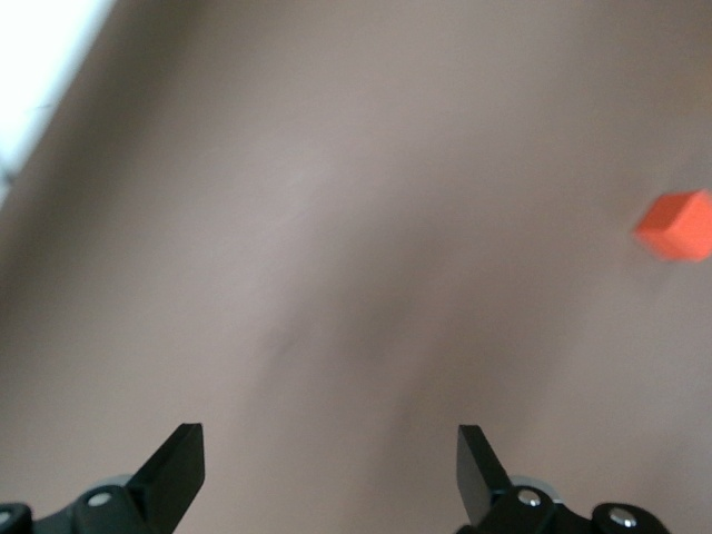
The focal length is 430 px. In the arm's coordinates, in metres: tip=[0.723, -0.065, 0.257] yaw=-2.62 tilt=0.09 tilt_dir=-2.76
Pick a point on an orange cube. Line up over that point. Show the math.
Orange cube: at (675, 227)
Spot straight below the gripper: (326, 309)
Gap right in the image ≈ 0.334 m
Gap up in the image ≈ 0.075 m
Image right, in the arm's axes = (cos(yaw), sin(yaw)) = (cos(-2.62), sin(-2.62)) = (-0.867, -0.498)
Image up, in the arm's axes = (-sin(yaw), cos(yaw)) = (0.498, -0.867)
Move = gap right × image right + gap up × image up = 0.334 × (-0.867, -0.498) + 0.075 × (0.498, -0.867) = (-0.252, -0.231) m
New position = tip + move = (0.723, -0.065) + (-0.252, -0.231) = (0.471, -0.296) m
Length of the move = √((-0.252)² + (-0.231)²) = 0.342 m
Lined up before the move (within 0.02 m)? 0.342 ≥ 0.02, so no
